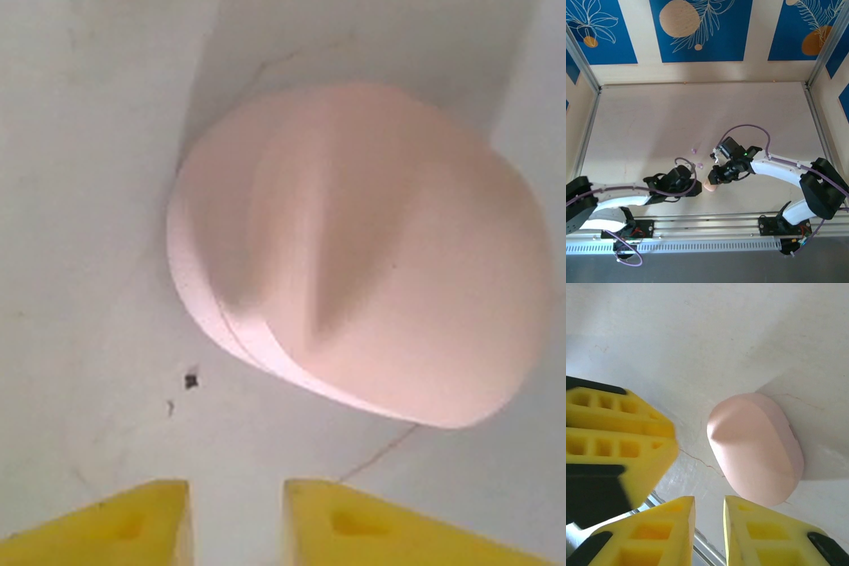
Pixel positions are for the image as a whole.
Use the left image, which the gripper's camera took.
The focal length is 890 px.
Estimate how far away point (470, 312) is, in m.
0.122
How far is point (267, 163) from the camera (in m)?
0.110
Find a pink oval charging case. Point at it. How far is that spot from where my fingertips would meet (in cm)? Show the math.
Where the fingertips would meet: pixel (236, 525), depth ≈ 9.4 cm
Pink oval charging case: pixel (368, 251), depth ≈ 11.2 cm
Forward = object depth - fingertip depth = 11.2 - 9.4 = 1.8 cm
Right of the fingertips ≈ 1.7 cm
Down from the fingertips ≈ -2.8 cm
Straight-line distance = sqrt(forward^2 + right^2 + down^2) = sqrt(1.8^2 + 1.7^2 + (-2.8)^2) = 3.7 cm
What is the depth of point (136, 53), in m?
0.121
